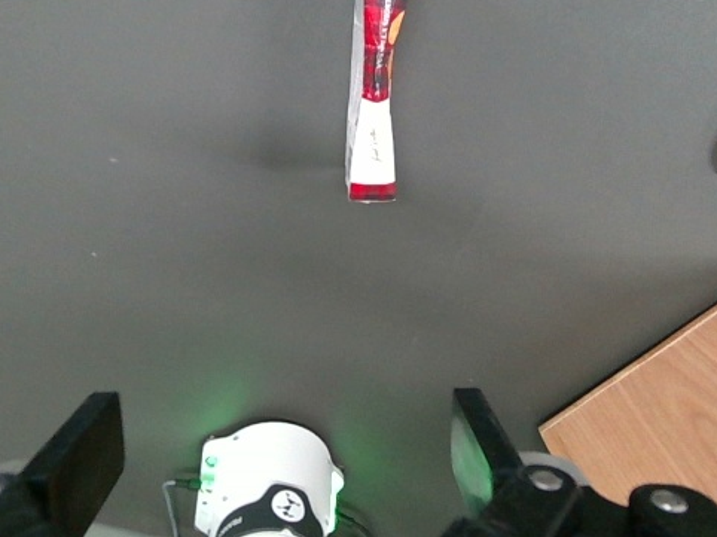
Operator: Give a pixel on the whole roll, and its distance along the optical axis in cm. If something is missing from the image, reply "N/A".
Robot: N/A
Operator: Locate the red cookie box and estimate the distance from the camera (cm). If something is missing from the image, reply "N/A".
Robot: (375, 70), 44.8 cm
